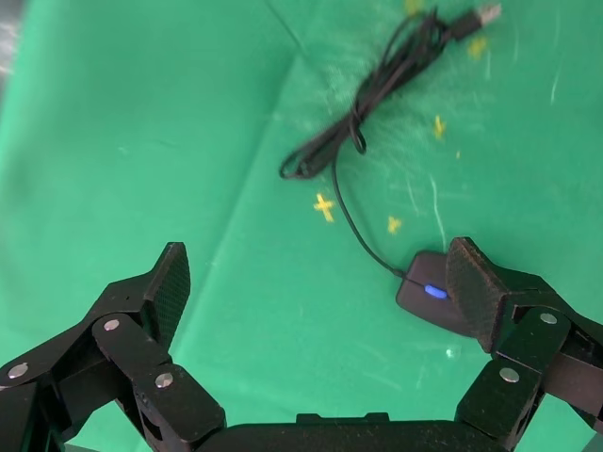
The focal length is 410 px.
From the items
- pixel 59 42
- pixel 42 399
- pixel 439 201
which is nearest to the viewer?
pixel 42 399

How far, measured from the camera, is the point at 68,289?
287mm

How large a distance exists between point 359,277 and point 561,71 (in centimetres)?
20.9

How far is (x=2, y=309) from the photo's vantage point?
28.2 cm

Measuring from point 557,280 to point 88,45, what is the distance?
0.399m

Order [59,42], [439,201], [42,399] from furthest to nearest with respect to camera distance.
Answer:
[439,201] > [59,42] > [42,399]

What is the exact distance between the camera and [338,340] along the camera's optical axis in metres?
0.339

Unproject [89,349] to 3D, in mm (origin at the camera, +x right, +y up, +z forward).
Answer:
(-52, -30, 98)

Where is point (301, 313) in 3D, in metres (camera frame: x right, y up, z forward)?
(0.000, -0.069, 0.325)

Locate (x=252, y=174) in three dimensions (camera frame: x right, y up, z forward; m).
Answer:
(-0.034, 0.035, 0.283)

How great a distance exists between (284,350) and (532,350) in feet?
0.865

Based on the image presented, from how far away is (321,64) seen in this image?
0.876 ft

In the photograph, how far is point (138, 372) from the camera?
83 mm

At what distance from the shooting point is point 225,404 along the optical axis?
34.0 centimetres

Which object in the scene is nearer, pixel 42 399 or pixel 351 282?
pixel 42 399

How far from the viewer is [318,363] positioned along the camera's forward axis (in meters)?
0.344

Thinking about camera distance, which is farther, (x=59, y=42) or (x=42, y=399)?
(x=59, y=42)

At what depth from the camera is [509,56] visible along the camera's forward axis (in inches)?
11.37

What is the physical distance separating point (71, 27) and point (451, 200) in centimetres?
27.9

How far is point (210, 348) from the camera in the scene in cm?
32.2

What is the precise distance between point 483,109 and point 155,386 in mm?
294

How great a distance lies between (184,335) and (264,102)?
184 mm
